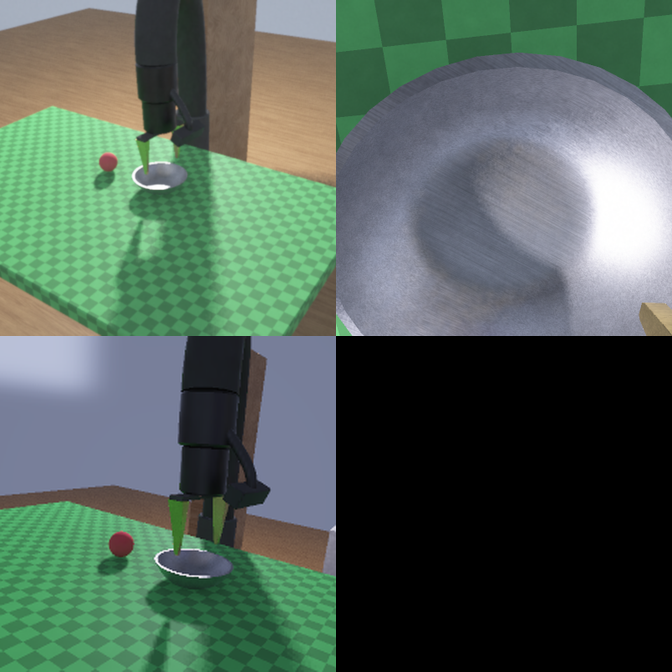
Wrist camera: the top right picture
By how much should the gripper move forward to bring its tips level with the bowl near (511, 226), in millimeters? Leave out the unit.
40

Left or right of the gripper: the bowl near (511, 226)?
right

